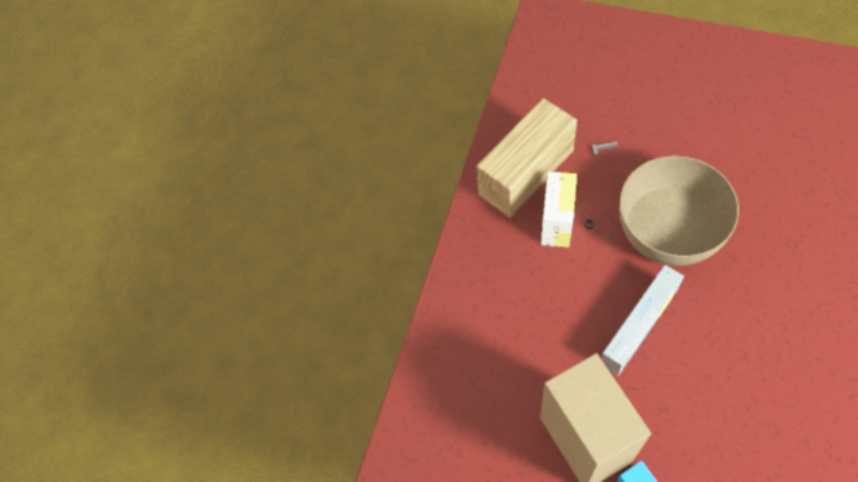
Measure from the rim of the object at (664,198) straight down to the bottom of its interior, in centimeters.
5.9
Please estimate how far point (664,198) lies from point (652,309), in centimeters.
19.1
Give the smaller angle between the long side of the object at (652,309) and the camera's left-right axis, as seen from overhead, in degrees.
52
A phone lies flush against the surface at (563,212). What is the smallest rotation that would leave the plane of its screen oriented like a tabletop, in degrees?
0
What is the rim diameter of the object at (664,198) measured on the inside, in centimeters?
14.6
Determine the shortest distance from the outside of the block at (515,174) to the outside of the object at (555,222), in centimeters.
2.0
